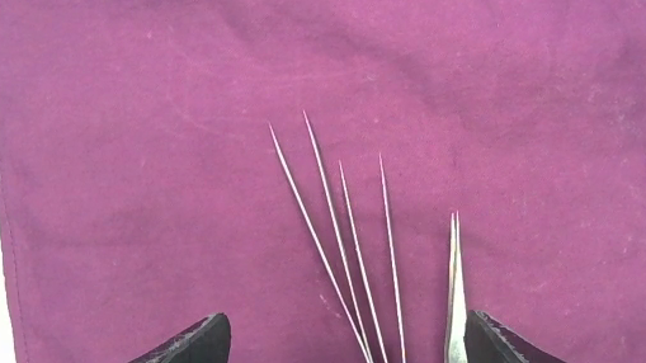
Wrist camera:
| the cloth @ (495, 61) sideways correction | 2.4 inches to the right. |
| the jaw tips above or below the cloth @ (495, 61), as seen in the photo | Below. |
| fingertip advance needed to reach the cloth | 4.7 inches. |
